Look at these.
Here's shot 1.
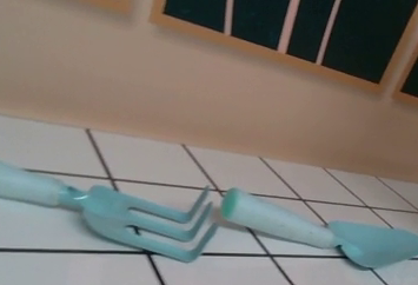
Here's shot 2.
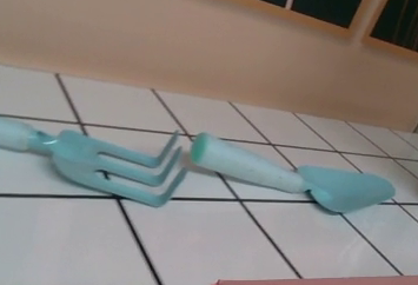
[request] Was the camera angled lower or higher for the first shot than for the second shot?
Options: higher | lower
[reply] higher
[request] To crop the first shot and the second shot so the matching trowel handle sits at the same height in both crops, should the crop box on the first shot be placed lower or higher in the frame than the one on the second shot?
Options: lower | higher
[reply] lower
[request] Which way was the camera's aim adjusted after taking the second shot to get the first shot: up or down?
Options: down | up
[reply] up
